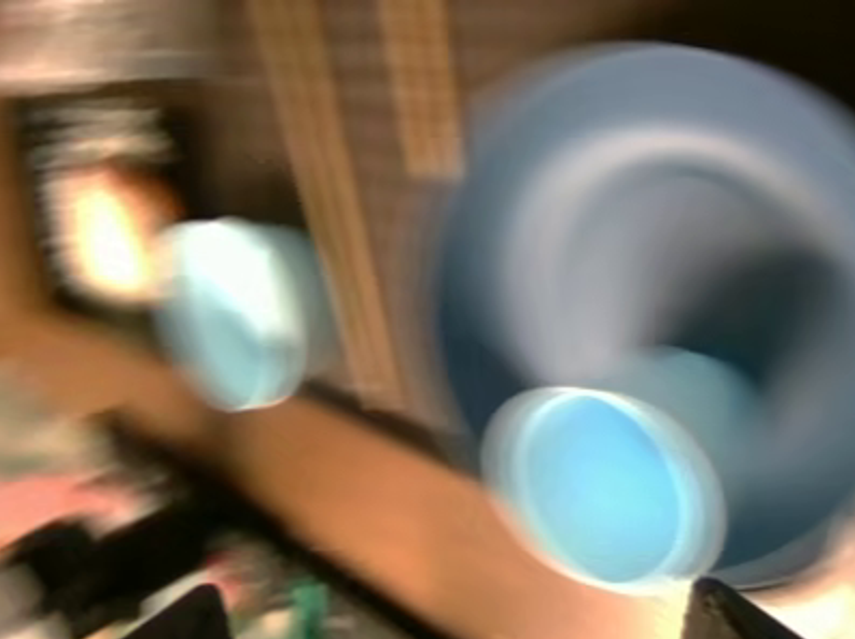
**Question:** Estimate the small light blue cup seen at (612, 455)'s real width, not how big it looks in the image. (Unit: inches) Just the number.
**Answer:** 3.6

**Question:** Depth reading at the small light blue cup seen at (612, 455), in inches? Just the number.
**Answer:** 10.3

